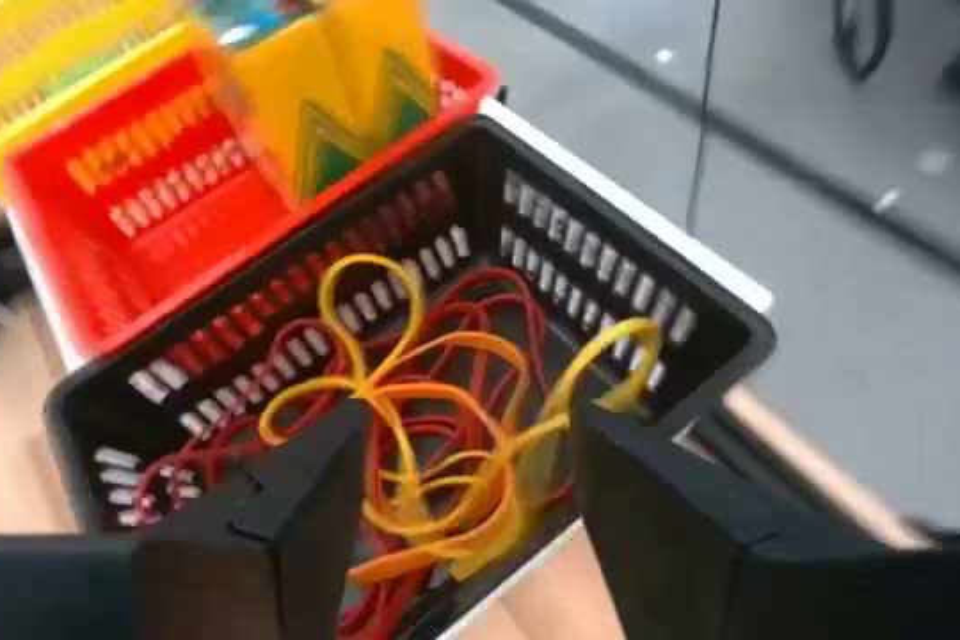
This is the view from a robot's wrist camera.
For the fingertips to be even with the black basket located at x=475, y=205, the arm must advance 10 centimeters.
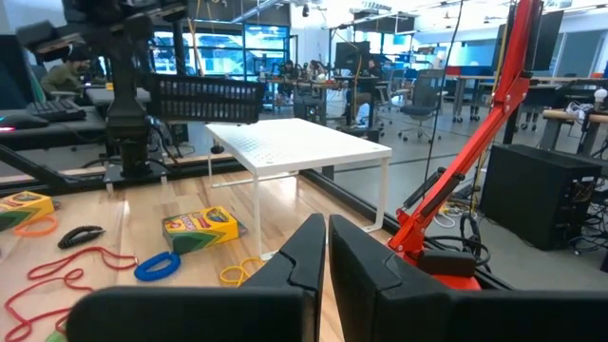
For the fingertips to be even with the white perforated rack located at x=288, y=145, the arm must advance 37 centimeters.
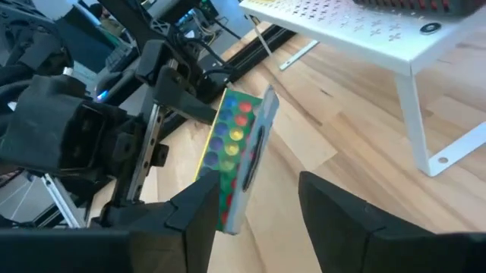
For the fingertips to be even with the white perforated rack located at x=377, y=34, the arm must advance 8 centimeters.
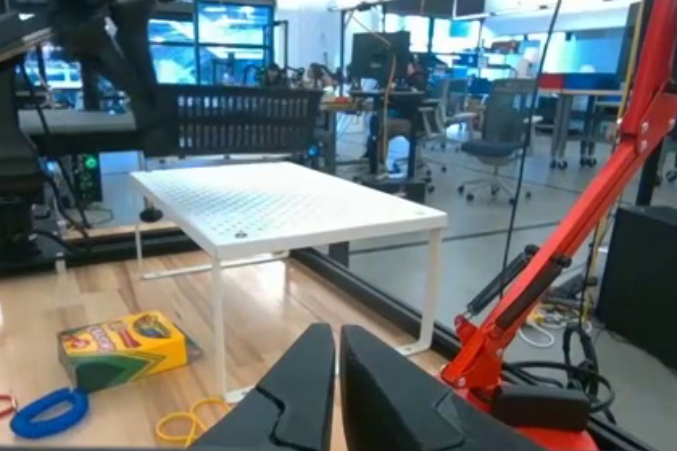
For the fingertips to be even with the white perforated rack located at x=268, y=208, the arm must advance 37 centimeters.
